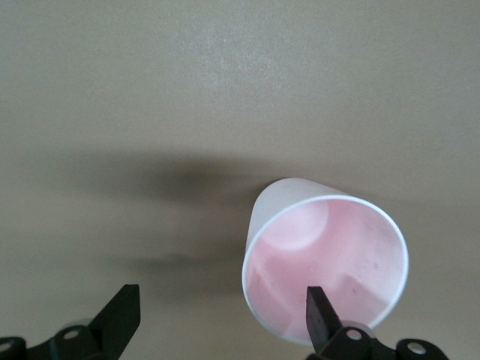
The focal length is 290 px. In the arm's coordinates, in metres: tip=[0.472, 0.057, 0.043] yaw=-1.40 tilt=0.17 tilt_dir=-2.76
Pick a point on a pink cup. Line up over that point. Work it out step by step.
Pink cup: at (316, 235)
Going straight down, the gripper lands at: (225, 248)
Offset right in the picture ~ 0.066 m
Offset up in the picture ~ 0.009 m
Picture right, in the arm's axes = (cos(yaw), sin(yaw)) = (cos(-1.40), sin(-1.40)) = (0.170, -0.985)
Picture up, in the arm's axes = (-sin(yaw), cos(yaw)) = (0.985, 0.170)
Move = offset right * picture right + offset up * picture up = 0.066 * (0.170, -0.985) + 0.009 * (0.985, 0.170) = (0.020, -0.063) m
Goal = tip + move = (0.472, 0.057) + (0.020, -0.063) = (0.492, -0.006) m
Distance to move = sqrt(0.020**2 + (-0.063)**2) = 0.066 m
Lined up before moving (within 0.02 m)? 0.066 >= 0.02, so no
